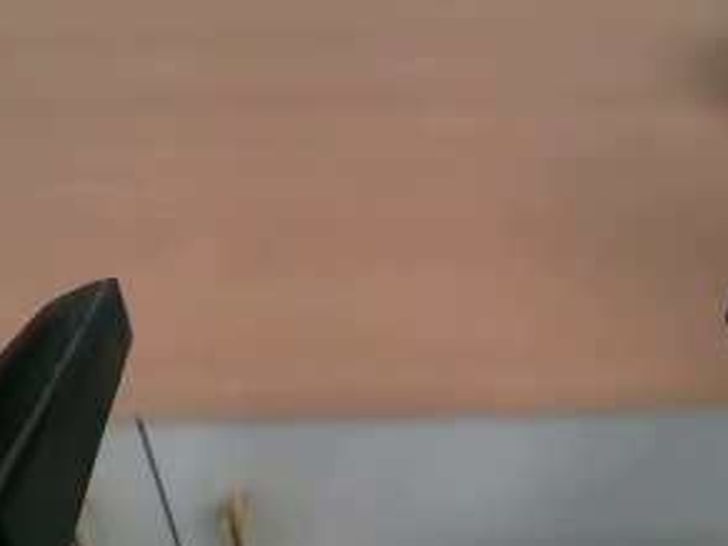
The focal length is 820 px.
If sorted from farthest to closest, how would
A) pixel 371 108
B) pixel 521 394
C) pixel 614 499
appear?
pixel 371 108, pixel 614 499, pixel 521 394

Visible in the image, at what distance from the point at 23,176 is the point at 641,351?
0.347 meters

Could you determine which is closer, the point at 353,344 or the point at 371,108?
the point at 353,344

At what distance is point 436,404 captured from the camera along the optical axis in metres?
0.339

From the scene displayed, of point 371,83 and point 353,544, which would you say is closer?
point 353,544

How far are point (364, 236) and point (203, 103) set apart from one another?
181 millimetres

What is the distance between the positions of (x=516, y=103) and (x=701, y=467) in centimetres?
25.8

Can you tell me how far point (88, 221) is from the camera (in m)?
0.434

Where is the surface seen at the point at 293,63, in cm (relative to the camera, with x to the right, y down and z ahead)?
(-4.9, -14.5, 58.4)

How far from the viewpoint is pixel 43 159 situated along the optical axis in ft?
1.596

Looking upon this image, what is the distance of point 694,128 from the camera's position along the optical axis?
1.671ft

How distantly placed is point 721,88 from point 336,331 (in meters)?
0.348

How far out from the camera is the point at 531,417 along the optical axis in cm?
35.8

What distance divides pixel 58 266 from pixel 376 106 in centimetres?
22.9

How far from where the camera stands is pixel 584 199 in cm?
44.7

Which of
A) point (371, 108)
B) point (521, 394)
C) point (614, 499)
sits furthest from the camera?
point (371, 108)

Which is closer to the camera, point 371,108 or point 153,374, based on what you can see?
point 153,374

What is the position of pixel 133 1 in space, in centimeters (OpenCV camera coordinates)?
(-18.6, -21.9, 68.2)

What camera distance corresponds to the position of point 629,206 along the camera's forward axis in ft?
1.446

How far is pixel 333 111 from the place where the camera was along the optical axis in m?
0.529

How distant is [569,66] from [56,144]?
13.56 inches

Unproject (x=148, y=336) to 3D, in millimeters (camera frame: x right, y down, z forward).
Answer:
(-95, 28, 362)

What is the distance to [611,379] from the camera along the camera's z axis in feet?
1.116
